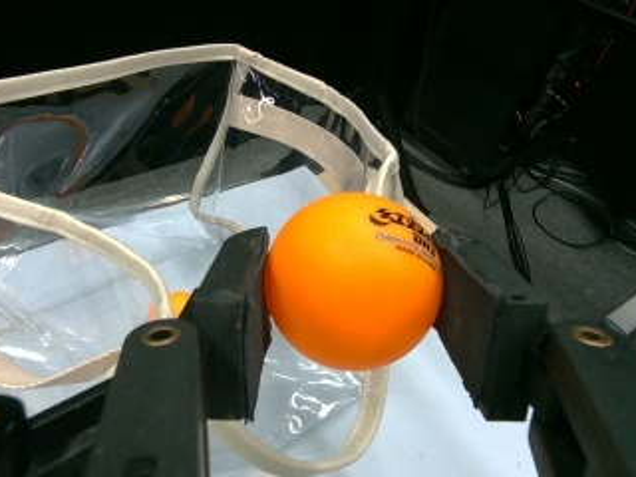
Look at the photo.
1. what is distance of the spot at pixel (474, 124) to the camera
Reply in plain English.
Looks like 4.9 feet.
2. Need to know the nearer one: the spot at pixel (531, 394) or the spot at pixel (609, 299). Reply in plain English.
The spot at pixel (531, 394) is in front.
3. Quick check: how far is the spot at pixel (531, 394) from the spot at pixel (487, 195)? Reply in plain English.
Estimated: 5.4 feet.
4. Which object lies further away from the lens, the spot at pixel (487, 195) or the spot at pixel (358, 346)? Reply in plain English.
The spot at pixel (487, 195) is the farther one.
